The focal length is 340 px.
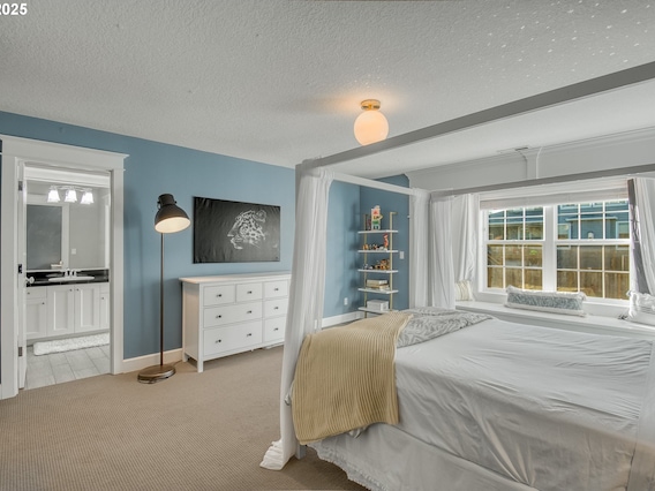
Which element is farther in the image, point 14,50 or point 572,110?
point 572,110

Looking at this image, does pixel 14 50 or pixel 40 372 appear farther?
pixel 40 372

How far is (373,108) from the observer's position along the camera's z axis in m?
2.68

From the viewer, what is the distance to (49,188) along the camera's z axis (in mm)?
5384

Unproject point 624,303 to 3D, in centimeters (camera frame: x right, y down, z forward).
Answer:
(310, 61, 343)

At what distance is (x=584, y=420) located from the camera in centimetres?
120

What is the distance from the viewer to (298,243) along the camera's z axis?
222 centimetres

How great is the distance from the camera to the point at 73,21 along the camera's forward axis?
1766mm

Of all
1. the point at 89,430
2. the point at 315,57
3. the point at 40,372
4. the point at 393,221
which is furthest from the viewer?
the point at 393,221

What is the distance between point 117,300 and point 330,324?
2947mm

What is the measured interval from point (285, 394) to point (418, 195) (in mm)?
2212

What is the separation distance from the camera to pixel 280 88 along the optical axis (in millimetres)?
2440

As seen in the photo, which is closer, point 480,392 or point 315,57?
point 480,392

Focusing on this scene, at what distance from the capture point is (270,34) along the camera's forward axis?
1.82 m

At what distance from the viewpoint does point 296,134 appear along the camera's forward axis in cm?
346

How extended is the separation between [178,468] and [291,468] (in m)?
0.67

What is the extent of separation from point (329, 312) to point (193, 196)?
267 centimetres

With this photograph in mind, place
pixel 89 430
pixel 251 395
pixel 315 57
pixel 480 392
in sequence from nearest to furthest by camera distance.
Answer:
pixel 480 392 → pixel 315 57 → pixel 89 430 → pixel 251 395

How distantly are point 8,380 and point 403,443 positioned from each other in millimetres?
3408

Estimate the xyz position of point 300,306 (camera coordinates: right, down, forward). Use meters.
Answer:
(-0.17, 0.39, 2.20)

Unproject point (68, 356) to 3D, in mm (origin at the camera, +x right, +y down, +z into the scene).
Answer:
(-3032, 1308, 4190)

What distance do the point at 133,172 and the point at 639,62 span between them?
4.28 meters

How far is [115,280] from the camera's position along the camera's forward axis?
3.59 m
